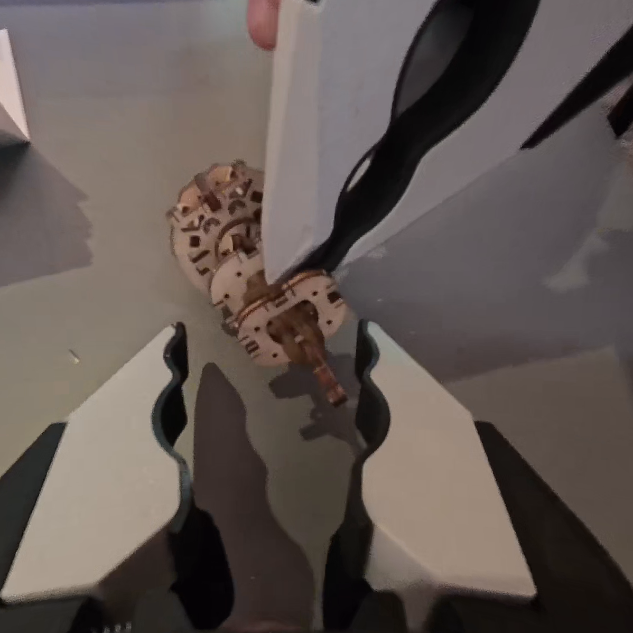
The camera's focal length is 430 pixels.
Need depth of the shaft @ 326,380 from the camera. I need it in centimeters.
12.0
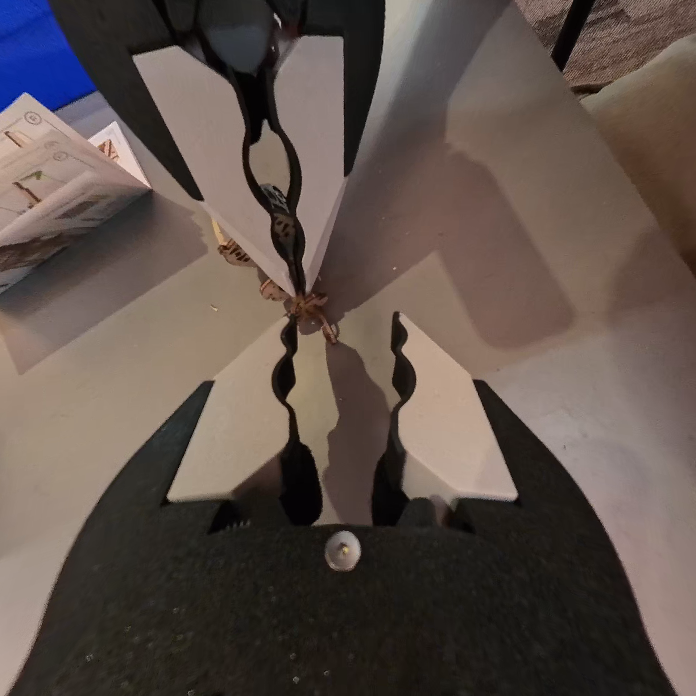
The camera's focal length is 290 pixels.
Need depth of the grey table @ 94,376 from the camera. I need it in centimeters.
20.3
